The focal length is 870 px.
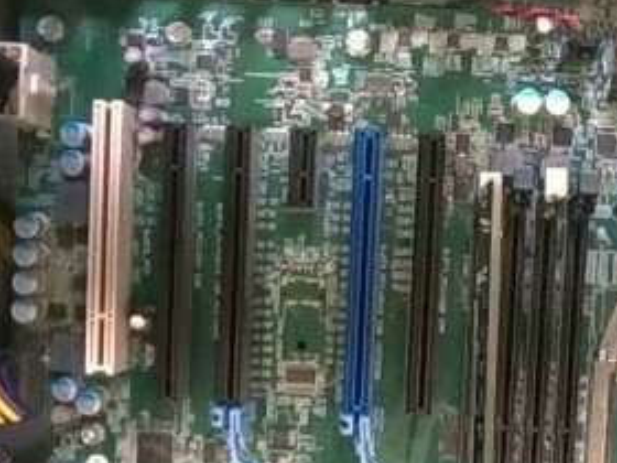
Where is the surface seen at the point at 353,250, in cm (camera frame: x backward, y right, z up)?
(-27.3, 1.5, -0.6)

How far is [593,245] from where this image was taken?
27.6cm

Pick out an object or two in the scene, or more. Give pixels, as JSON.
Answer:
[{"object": "ram", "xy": [490, 331]}]

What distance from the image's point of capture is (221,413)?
0.271m

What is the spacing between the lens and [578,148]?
27.8 cm

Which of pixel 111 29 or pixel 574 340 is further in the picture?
pixel 111 29

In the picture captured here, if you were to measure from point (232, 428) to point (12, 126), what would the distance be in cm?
12.0

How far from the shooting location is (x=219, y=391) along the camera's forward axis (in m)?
0.276

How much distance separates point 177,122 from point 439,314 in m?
0.104

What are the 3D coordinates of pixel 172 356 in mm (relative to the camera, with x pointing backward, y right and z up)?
(-278, -42, -40)

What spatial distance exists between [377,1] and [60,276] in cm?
13.6

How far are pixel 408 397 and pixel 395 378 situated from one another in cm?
1.0

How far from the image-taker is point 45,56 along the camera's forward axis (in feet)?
0.936

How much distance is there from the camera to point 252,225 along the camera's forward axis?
0.920 ft

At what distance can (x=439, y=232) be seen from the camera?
276 mm

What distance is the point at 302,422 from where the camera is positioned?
283 millimetres
